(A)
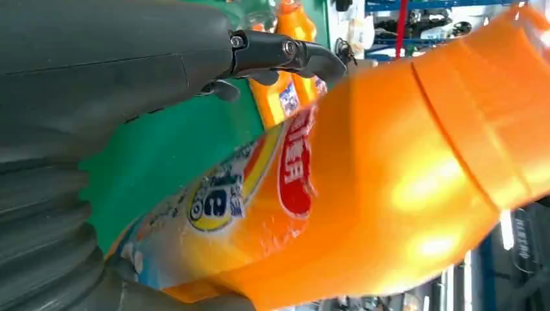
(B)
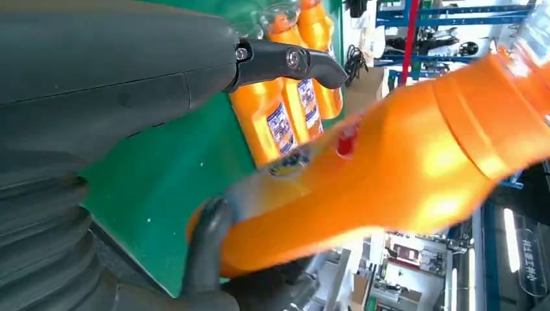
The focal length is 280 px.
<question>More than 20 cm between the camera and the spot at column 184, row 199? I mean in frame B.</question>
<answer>Yes.</answer>
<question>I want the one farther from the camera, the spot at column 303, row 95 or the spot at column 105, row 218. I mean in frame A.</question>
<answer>The spot at column 303, row 95.</answer>
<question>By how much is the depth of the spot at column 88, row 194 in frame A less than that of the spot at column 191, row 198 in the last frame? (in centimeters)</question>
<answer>10.1 cm.</answer>
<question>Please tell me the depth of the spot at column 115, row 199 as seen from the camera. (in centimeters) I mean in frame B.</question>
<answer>26.4 cm.</answer>
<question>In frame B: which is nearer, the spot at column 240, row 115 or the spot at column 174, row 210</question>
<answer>The spot at column 174, row 210.</answer>
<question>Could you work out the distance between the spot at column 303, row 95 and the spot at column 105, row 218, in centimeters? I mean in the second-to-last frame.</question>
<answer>45.1 cm.</answer>
